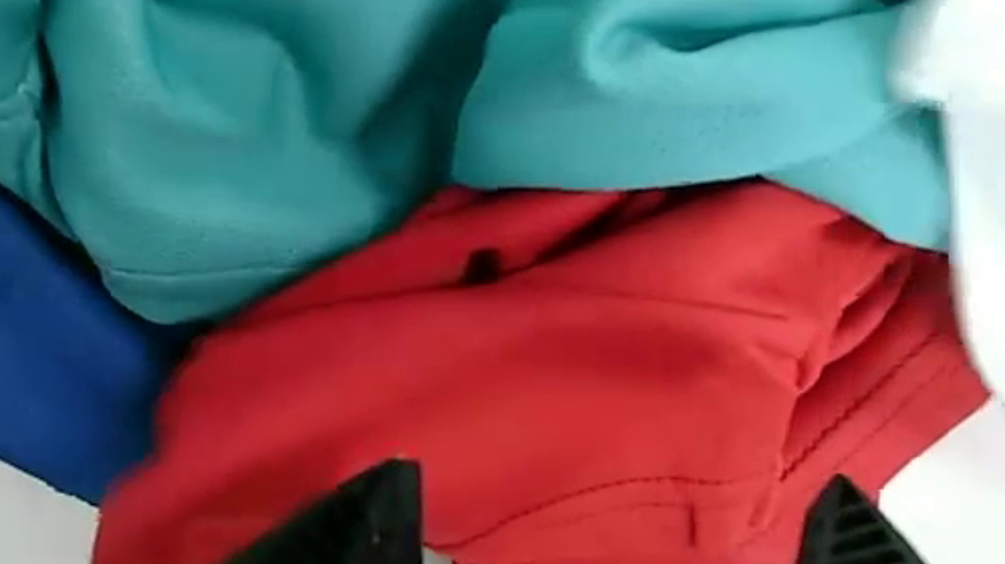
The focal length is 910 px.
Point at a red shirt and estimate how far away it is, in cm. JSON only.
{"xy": [587, 361], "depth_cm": 13.6}
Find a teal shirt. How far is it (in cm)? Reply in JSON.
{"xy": [325, 59], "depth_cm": 14.5}
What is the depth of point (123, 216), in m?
0.142
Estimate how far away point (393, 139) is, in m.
0.155
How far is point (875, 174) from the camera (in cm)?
13.3
